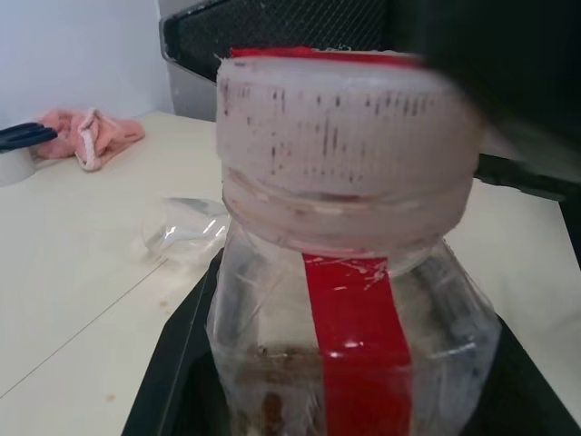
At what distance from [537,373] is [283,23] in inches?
3.18

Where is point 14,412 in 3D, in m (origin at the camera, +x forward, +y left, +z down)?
(0.219, 0.172, 0.120)

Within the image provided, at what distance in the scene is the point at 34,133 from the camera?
49.7cm

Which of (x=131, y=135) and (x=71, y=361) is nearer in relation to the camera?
(x=71, y=361)

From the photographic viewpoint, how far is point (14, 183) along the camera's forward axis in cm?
47.9

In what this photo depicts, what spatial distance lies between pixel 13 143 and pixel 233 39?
21.29 inches

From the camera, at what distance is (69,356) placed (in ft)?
0.83

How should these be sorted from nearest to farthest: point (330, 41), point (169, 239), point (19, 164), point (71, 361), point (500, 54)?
1. point (500, 54)
2. point (330, 41)
3. point (71, 361)
4. point (169, 239)
5. point (19, 164)

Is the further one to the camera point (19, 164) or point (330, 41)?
point (19, 164)

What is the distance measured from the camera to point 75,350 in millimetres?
257

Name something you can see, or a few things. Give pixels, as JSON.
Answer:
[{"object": "red label strip", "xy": [359, 345]}]

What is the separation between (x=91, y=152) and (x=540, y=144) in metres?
0.57

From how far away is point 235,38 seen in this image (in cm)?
7.1

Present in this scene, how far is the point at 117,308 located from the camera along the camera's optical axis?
29.1 cm

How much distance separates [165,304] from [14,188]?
0.34m

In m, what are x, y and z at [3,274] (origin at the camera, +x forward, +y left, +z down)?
(0.322, 0.263, 0.050)

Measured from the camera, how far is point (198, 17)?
69 millimetres

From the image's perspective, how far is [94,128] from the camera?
0.54 meters
